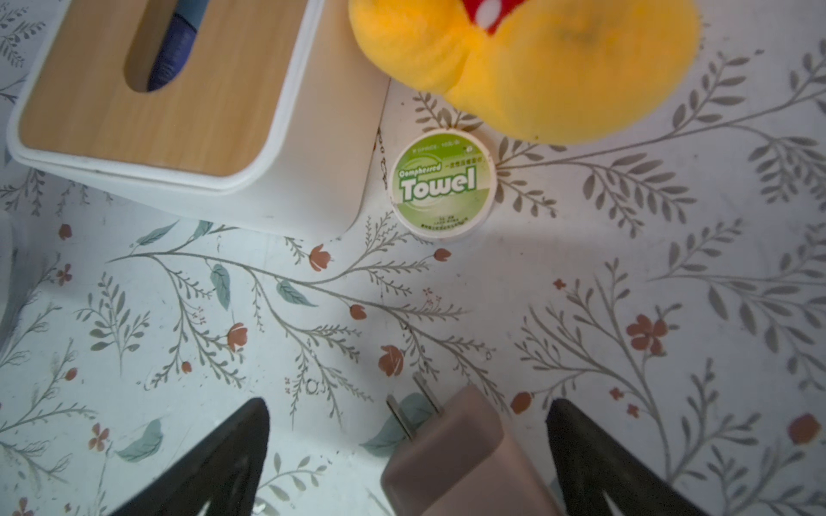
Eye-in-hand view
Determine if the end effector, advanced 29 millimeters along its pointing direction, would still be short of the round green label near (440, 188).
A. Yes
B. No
A.
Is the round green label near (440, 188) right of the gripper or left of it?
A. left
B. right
B.
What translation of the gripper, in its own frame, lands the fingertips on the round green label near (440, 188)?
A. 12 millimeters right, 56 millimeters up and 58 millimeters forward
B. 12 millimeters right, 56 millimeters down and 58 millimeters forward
A.
